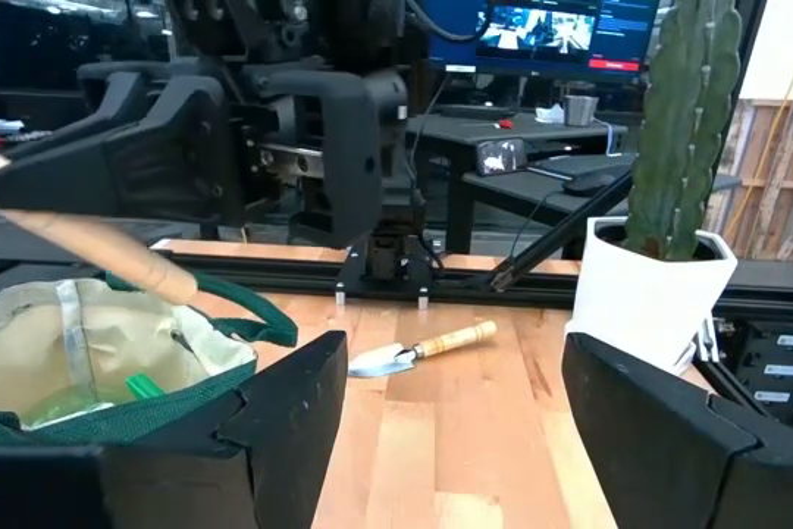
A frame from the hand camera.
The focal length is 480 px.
Prompt: Is the pot near (645, 299) farther from the right or left edge of the photo?
Response: left

Prompt: Which side should I shove the pot near (645, 299) from, left or right, so it slides out of the frame across the closer side edge?
Response: left

